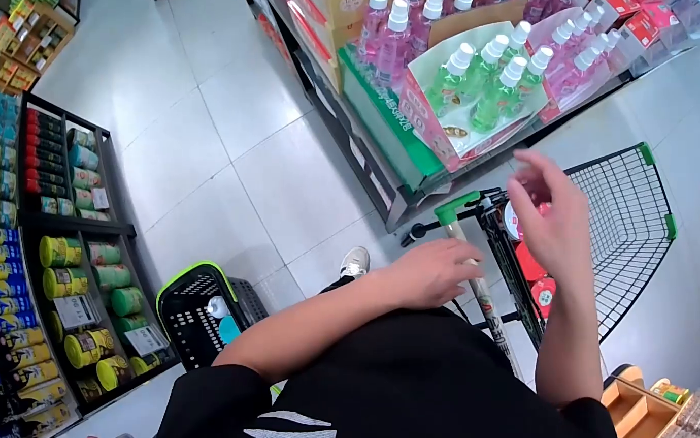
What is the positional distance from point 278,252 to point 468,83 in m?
1.190

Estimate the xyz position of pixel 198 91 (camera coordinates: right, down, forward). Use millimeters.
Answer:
(-870, -726, 1524)

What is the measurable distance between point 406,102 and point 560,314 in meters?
0.336

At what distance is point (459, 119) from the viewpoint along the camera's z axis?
0.428 m

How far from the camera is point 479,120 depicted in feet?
1.351

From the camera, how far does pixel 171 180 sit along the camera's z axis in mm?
1517

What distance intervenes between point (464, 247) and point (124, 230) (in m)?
1.721

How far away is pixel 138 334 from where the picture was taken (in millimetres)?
1161

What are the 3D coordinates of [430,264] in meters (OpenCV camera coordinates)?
(0.102, 0.058, 0.387)

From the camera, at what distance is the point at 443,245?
40.8cm

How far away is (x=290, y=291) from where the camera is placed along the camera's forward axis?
1402mm

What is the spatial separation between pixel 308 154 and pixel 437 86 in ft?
3.723

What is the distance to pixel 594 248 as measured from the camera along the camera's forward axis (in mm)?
885

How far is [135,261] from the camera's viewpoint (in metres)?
1.369

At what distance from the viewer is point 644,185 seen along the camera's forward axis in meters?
0.688

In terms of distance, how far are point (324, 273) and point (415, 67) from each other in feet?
3.757

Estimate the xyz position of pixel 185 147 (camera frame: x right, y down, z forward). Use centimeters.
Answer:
(-93.0, -40.8, 154.6)

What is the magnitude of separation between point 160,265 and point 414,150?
5.120 feet
